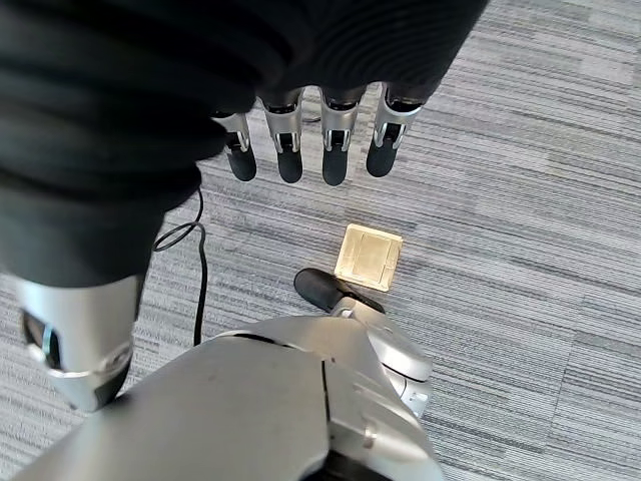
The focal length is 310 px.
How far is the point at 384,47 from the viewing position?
2.86 inches

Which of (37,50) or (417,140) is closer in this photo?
(37,50)

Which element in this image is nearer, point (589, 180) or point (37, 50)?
point (37, 50)

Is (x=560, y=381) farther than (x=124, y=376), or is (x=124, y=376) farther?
(x=560, y=381)

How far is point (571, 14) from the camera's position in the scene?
66.5 centimetres

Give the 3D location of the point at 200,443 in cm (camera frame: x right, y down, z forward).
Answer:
(-2.1, 3.9, 6.5)

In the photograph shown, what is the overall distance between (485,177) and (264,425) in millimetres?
715

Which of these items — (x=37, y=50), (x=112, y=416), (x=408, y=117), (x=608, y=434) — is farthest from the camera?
(x=608, y=434)

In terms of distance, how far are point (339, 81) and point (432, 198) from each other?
0.621 m

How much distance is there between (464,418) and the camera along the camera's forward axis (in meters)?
0.629

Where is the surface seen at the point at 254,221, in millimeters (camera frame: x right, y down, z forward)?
(-104, -69, 648)

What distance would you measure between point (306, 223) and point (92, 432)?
56.8 cm

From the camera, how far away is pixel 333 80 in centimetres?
8.5

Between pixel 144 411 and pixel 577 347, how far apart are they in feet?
2.562

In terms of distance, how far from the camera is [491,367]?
2.052 feet

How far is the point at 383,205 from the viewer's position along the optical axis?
66.2 cm

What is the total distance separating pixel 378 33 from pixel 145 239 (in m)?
0.065

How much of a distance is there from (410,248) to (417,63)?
0.603 m

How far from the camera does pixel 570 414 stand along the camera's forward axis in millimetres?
613

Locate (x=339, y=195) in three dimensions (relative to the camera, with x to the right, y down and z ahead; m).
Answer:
(0.066, -0.117, 0.618)

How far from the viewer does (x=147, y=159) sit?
0.165 ft

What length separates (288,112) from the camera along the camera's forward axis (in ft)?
0.464

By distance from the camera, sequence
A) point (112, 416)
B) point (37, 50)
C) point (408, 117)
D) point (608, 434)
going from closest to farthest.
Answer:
point (37, 50), point (112, 416), point (408, 117), point (608, 434)
